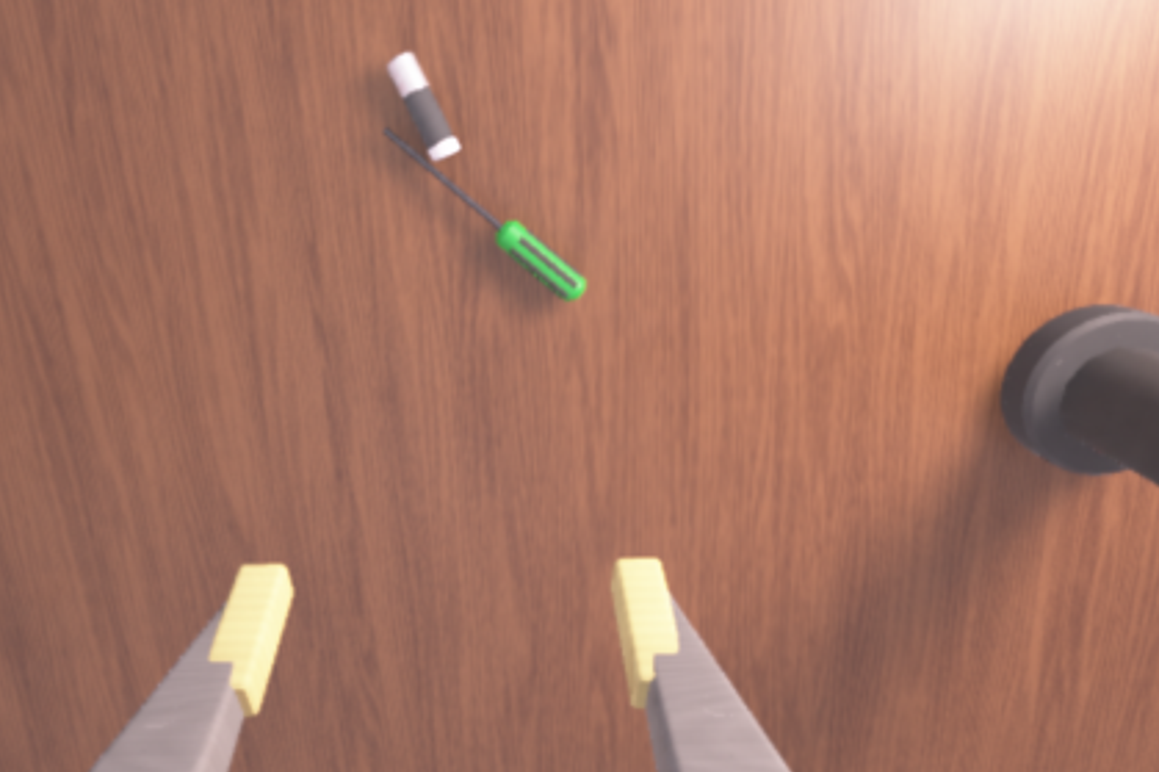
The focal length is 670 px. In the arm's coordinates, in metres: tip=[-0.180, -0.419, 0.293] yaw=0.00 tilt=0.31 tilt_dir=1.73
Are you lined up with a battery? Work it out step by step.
Battery: at (421, 106)
Spot straight below the gripper: (500, 313)
Gap right in the picture ≈ -0.036 m
Gap up in the picture ≈ 0.106 m
Picture right, in the arm's axes = (cos(yaw), sin(yaw)) = (cos(0.00), sin(0.00)) = (1.000, 0.000)
Picture up, in the arm's axes = (-sin(yaw), cos(yaw)) = (0.000, 1.000)
Move = gap right · picture right + gap up · picture up = -0.036 · (1.000, 0.000) + 0.106 · (0.000, 1.000) = (-0.036, 0.106) m
Goal = tip + move = (-0.180, -0.419) + (-0.036, 0.106) = (-0.216, -0.313) m
Length of the move = √((-0.036)² + 0.106²) = 0.112 m
Lined up (within 0.02 m)? 0.112 ≥ 0.02, so no
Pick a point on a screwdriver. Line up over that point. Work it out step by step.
Screwdriver: at (515, 239)
Spot straight below the gripper: (500, 313)
Gap right in the picture ≈ 0.009 m
Gap up in the picture ≈ 0.042 m
Picture right, in the arm's axes = (cos(yaw), sin(yaw)) = (cos(0.00), sin(0.00)) = (1.000, 0.000)
Picture up, in the arm's axes = (-sin(yaw), cos(yaw)) = (0.000, 1.000)
Move = gap right · picture right + gap up · picture up = 0.009 · (1.000, 0.000) + 0.042 · (0.000, 1.000) = (0.009, 0.042) m
Goal = tip + move = (-0.180, -0.419) + (0.009, 0.042) = (-0.171, -0.377) m
Length of the move = √(0.009² + 0.042²) = 0.043 m
Lined up to begin with (within 0.02 m)? 0.043 ≥ 0.02, so no
